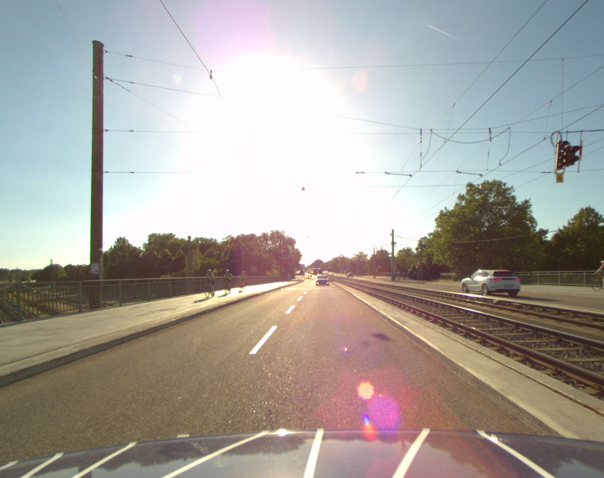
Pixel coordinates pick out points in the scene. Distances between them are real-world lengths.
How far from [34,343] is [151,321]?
3.23 m

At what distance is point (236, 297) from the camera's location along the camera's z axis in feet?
65.2

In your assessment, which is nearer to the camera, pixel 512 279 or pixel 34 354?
pixel 34 354

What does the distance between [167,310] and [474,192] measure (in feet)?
141

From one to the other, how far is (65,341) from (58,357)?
1.81 metres

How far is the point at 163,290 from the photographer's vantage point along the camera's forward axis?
1873 cm

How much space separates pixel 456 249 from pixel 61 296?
43.4 metres

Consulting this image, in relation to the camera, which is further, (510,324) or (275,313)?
(275,313)

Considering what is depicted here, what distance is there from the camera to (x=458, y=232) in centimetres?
4338

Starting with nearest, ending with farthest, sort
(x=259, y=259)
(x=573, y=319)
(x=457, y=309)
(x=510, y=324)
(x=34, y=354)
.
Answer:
(x=34, y=354) → (x=510, y=324) → (x=573, y=319) → (x=457, y=309) → (x=259, y=259)

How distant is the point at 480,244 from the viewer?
4001 cm

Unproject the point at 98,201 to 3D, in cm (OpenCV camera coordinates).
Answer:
(-855, -151, 1405)

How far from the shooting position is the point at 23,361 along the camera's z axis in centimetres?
585

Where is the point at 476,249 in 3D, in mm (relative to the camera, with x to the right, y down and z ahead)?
(23182, 1439, 40087)

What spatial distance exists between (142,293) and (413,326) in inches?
560

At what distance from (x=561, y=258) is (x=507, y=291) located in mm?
42753

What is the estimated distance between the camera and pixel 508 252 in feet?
127

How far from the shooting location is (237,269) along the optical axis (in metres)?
73.2

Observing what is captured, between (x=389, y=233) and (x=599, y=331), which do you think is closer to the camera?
(x=599, y=331)

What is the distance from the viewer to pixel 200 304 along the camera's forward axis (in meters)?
15.7

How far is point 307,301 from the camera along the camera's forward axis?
17743mm

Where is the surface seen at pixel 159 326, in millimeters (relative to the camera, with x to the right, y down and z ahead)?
(-4237, 2653, 9399)

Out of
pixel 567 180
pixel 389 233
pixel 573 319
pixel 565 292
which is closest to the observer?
pixel 573 319
